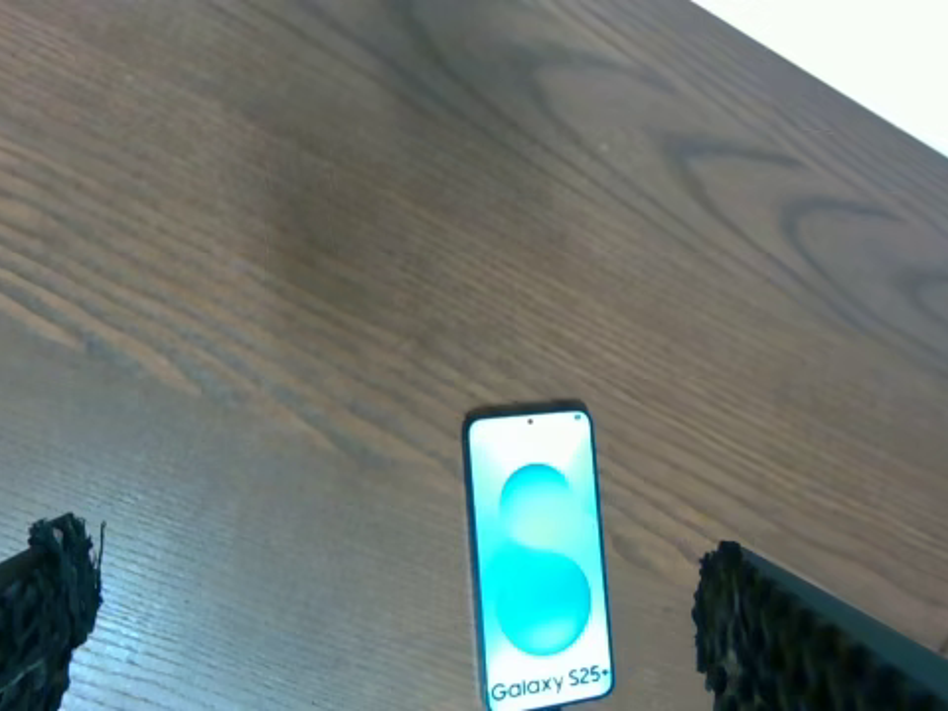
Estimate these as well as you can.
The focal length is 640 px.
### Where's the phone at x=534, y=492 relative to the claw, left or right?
Pretty sure it's right.

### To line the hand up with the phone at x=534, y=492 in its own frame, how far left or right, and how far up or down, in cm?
Go 7.6 centimetres to the right and 14.8 centimetres down.

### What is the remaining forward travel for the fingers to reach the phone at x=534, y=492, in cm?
It's 21.0 centimetres.

